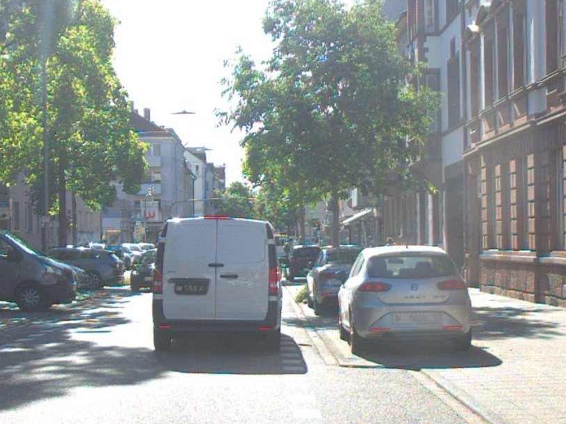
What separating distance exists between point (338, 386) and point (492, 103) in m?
22.0

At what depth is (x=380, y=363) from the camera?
572 inches

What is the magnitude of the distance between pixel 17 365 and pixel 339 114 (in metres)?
17.4

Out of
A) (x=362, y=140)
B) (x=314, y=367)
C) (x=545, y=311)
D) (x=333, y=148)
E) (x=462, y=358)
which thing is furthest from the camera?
(x=362, y=140)

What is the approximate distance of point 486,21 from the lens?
31.9 m

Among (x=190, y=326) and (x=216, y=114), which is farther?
(x=216, y=114)

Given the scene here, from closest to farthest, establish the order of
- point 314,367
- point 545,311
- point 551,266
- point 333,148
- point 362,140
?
point 314,367 < point 545,311 < point 551,266 < point 333,148 < point 362,140

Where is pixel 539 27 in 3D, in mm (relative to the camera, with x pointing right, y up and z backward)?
(6177, 4232, -27133)

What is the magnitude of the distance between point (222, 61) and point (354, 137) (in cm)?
545

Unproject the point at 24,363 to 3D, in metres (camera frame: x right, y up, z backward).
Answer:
(-3.38, -1.89, -14.76)

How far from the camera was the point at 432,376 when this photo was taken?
1312cm

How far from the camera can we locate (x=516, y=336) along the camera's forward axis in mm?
17823

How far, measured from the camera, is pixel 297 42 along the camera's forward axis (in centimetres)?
3055

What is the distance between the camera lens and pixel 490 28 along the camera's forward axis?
104ft

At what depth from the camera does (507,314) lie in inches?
888

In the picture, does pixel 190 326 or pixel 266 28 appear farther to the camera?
pixel 266 28

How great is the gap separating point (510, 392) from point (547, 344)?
5.29 metres

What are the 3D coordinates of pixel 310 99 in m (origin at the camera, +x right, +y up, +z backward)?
(0.78, 2.98, -31.26)

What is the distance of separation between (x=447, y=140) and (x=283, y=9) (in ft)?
37.4

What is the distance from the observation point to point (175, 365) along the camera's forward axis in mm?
14185

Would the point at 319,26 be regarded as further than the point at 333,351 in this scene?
Yes

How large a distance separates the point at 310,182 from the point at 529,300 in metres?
6.45

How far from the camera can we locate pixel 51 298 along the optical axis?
27356mm
